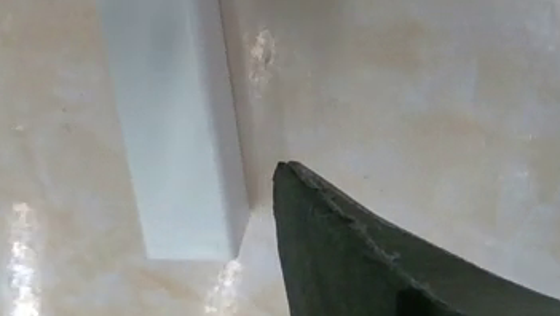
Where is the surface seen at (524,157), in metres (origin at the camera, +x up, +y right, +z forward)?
(0.001, 0.065, 0.207)

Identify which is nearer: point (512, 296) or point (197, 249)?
point (512, 296)

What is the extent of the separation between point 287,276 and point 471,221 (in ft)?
0.293

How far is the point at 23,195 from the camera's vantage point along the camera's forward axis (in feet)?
0.782

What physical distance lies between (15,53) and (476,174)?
144 mm

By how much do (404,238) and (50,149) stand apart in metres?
0.152

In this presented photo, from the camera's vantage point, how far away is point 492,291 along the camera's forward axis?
0.092m

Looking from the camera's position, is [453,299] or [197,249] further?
[197,249]

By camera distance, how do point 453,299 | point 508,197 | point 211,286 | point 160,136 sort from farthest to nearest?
point 211,286, point 508,197, point 160,136, point 453,299

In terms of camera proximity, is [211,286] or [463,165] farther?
[211,286]

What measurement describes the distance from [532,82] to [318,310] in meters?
0.104

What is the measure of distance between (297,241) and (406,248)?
1.36 inches

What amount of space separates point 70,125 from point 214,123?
0.193 feet

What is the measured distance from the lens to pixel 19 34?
0.682 ft

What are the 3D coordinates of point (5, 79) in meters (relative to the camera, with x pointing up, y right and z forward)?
(0.026, -0.091, 0.217)

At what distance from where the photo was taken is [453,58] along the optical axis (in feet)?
0.641

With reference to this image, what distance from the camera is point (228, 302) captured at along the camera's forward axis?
247 mm

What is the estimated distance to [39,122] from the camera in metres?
0.223

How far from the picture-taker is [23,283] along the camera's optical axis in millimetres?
258

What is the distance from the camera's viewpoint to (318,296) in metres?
0.123

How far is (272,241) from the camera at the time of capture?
23.2cm

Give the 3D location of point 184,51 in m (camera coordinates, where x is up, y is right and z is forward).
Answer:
(0.028, -0.025, 0.179)

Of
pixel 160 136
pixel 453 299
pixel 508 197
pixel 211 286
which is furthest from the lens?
pixel 211 286
